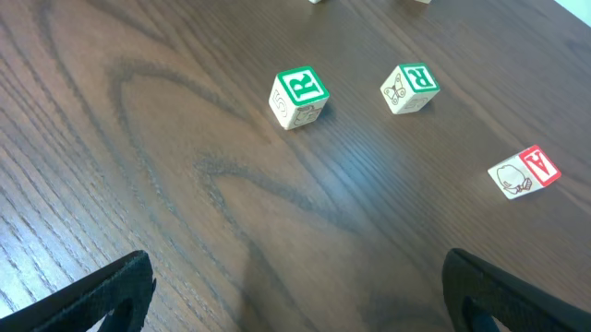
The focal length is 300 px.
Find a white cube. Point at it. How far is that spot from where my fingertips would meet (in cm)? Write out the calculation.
Where the fingertips would meet: at (292, 274), depth ≈ 9.5 cm
White cube: at (526, 173), depth ≈ 23.0 cm
Ahead = object depth - fingertip depth = 23.0 - 9.5 = 13.5 cm
Right of the fingertips ≈ 18.2 cm
Down from the fingertips ≈ -2.8 cm
Straight-line distance = sqrt(ahead^2 + right^2 + down^2) = sqrt(13.5^2 + 18.2^2 + (-2.8)^2) = 22.8 cm
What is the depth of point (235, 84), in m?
0.23
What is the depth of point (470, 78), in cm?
31.0
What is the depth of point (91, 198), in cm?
17.0
